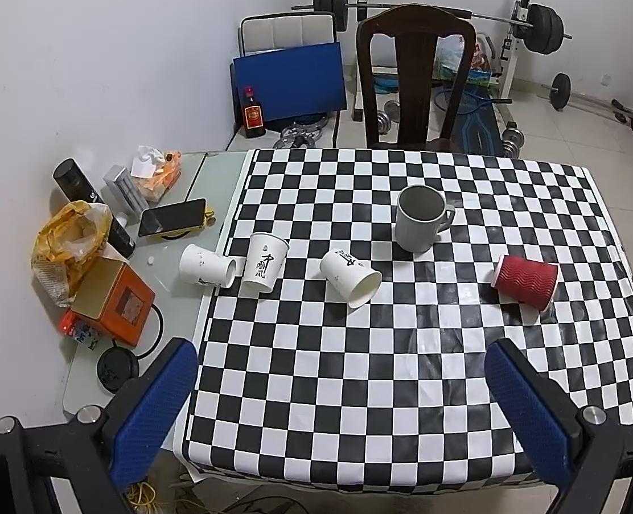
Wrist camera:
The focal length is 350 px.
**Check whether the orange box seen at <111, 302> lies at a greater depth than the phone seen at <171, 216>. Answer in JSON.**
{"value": false}

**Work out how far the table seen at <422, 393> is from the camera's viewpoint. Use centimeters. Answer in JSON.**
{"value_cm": 49.3}

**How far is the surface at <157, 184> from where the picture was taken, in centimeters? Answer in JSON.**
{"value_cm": 73.9}

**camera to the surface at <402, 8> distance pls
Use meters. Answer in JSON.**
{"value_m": 0.897}

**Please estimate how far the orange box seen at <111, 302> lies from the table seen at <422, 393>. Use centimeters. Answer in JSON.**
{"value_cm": 51.6}

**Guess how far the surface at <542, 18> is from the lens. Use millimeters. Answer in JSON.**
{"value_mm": 1342}

